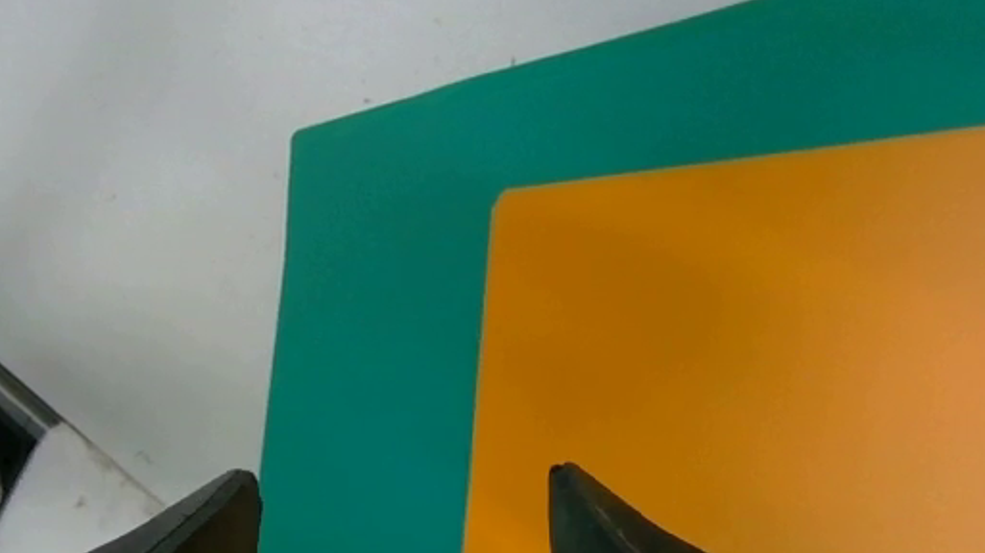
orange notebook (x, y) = (772,361)
